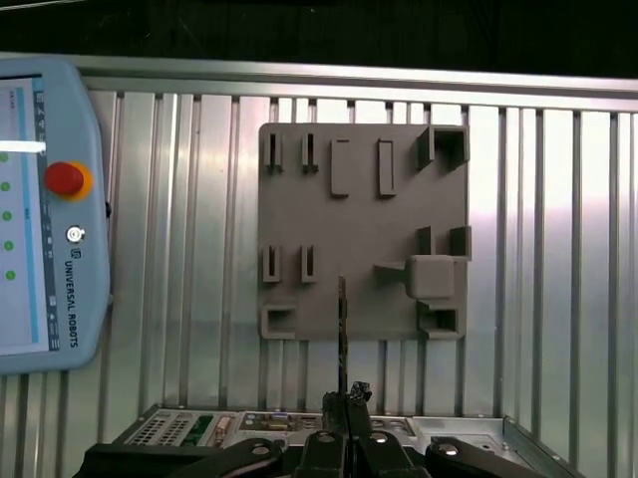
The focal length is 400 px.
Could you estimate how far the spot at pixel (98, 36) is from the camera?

~121.1 cm

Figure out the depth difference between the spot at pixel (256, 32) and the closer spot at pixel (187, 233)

~82.9 cm

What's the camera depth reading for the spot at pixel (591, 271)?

~40.2 cm

